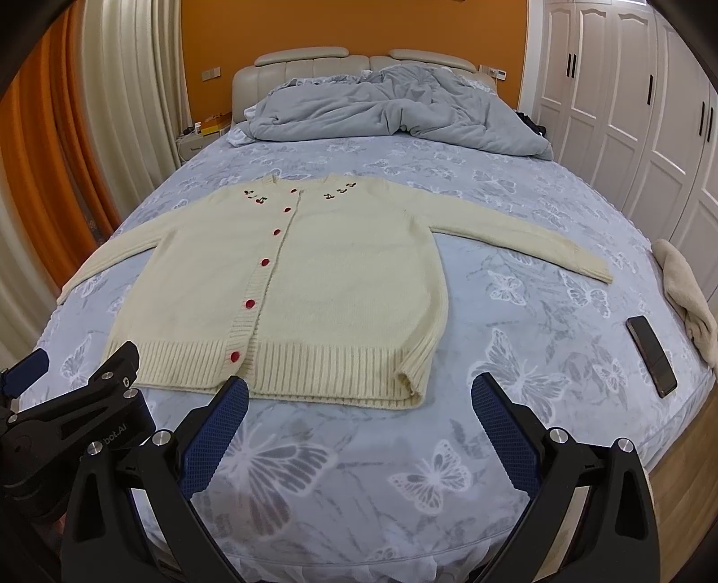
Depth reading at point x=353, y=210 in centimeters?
50.9 cm
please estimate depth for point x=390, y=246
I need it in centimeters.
42.5 cm
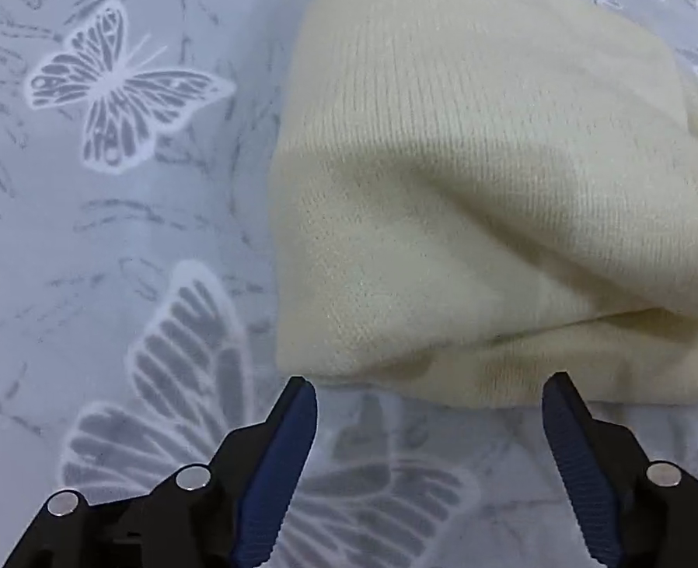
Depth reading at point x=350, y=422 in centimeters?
17.6 cm
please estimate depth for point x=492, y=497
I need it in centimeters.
17.3 cm
